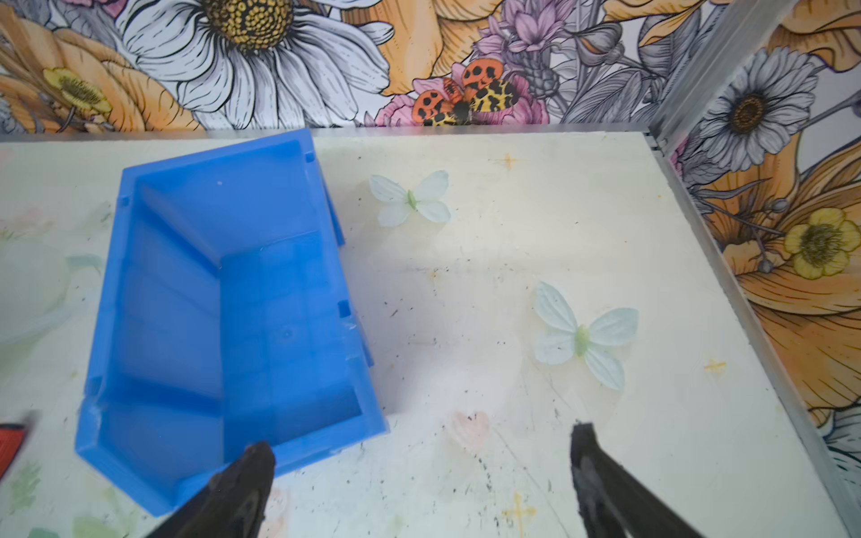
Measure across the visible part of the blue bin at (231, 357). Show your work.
Real span ≈ 15.4 cm
Edges: (91, 354), (347, 294)
Span in the image = √((347 - 91)² + (354 - 294)²) = 263 px
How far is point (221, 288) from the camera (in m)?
0.320
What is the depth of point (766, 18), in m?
0.341
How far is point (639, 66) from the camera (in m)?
0.408
